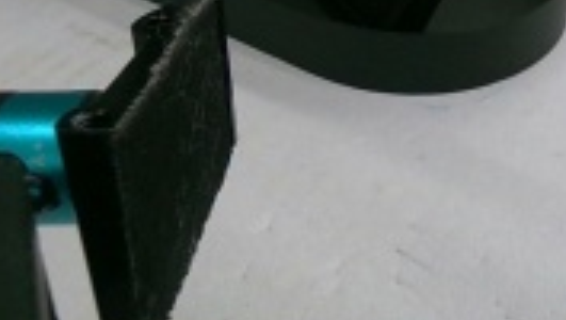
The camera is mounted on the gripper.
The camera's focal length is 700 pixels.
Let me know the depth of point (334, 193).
239 millimetres.

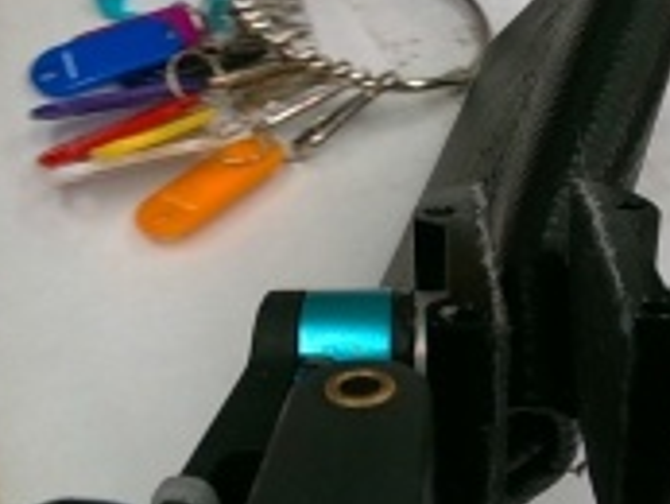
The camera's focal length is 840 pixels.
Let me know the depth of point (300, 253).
229 millimetres.

